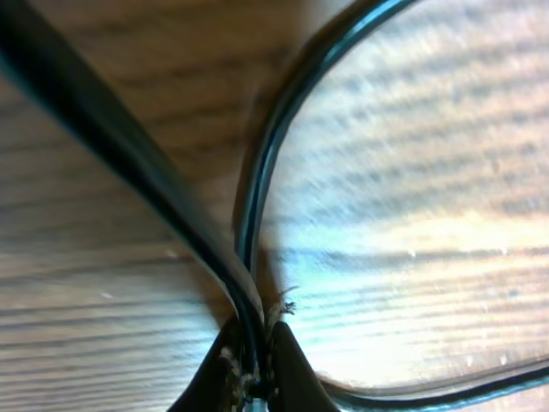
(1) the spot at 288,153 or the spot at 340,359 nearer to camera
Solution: spot at 288,153
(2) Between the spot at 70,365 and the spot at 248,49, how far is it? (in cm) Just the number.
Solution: 9.0
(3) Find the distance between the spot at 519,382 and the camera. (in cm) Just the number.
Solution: 13.0
